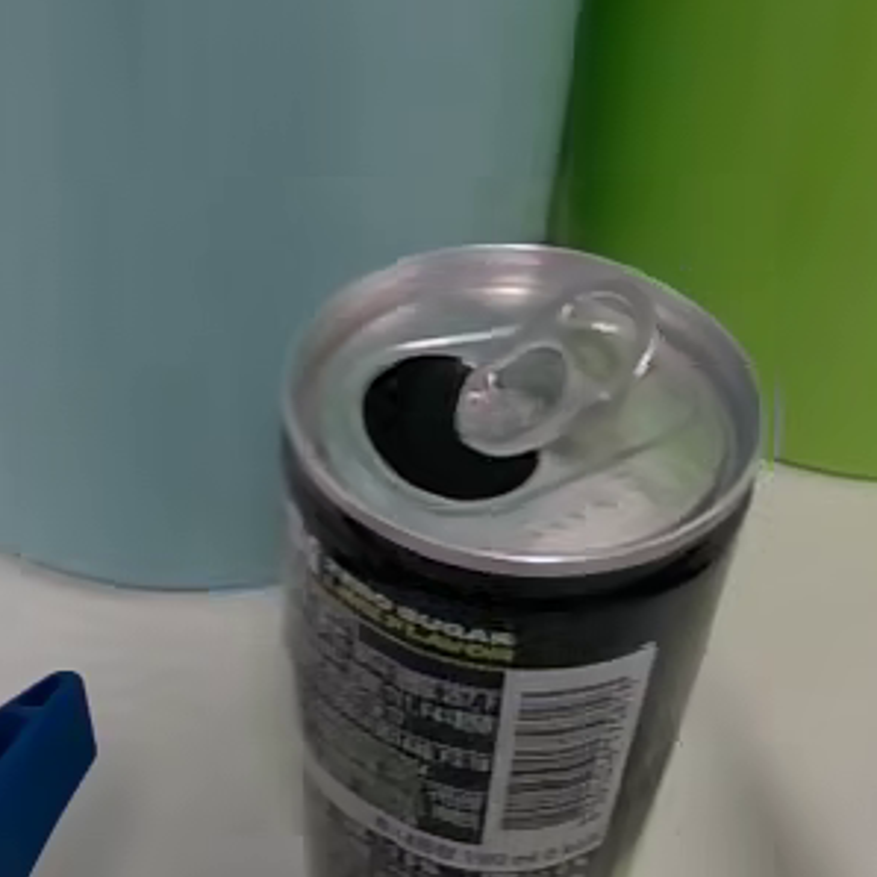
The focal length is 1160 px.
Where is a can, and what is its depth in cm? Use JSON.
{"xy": [510, 545], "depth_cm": 10.9}
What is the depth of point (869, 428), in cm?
26.1
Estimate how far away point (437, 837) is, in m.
0.14
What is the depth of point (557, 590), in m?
0.11
